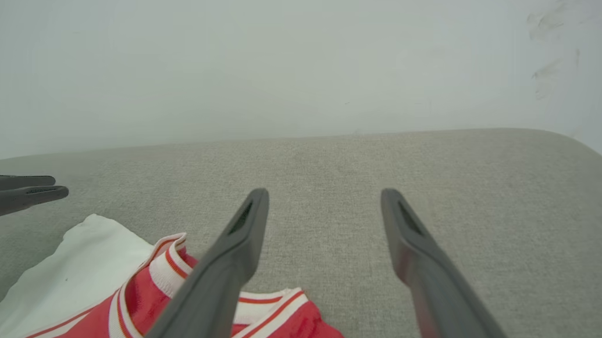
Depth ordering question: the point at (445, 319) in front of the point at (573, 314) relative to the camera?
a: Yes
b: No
a
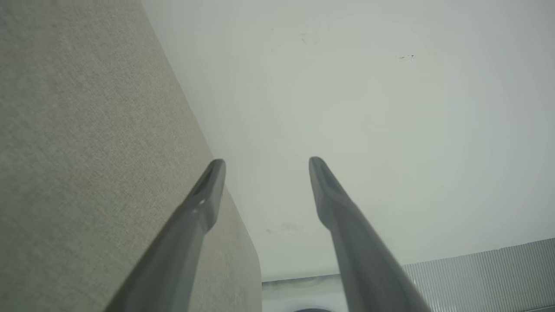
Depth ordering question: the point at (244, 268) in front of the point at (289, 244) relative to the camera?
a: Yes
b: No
a
